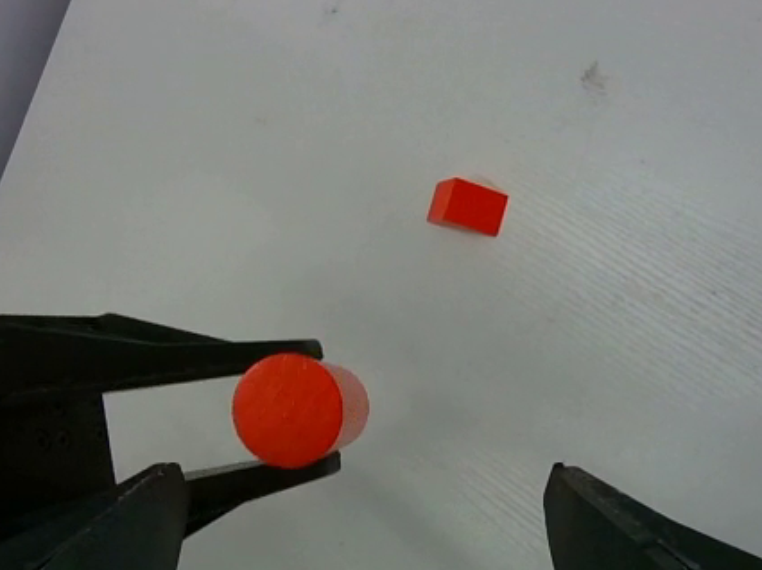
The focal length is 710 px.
Question: Ignoring horizontal offset, is the small red block near [467, 205] down or up from the cylinder in the frame?
a: up b: down
Answer: a

Question: Which way does the cylinder need to move relative to the camera to reach the small red block near [467, 205], farther or closer?
a: farther b: closer
Answer: a

Question: in this photo, which way does the small red block near [467, 205] have to slide to end up at the cylinder: right or left?
a: left b: right
Answer: a

